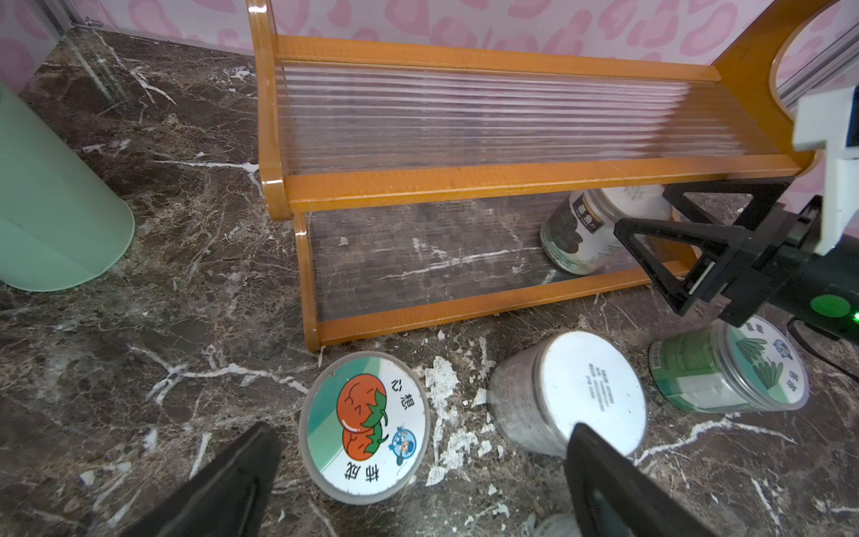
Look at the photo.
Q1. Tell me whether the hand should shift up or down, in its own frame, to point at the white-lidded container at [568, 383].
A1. down

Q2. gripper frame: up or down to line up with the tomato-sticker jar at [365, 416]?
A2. down

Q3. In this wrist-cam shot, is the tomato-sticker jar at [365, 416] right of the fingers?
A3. no

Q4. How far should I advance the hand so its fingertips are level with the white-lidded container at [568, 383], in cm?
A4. 9.5 cm

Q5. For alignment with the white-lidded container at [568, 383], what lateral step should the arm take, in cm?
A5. right: 10.6 cm

